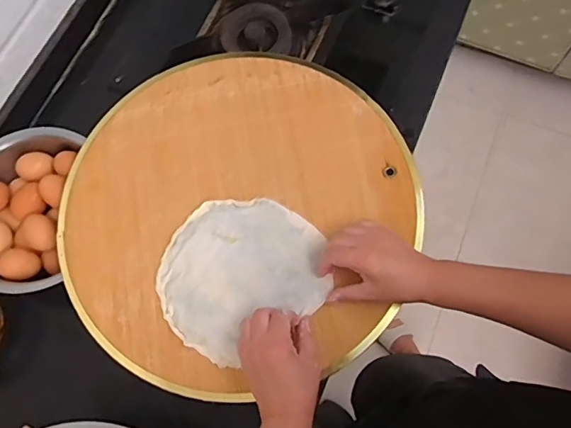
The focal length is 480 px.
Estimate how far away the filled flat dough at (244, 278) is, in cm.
57.7
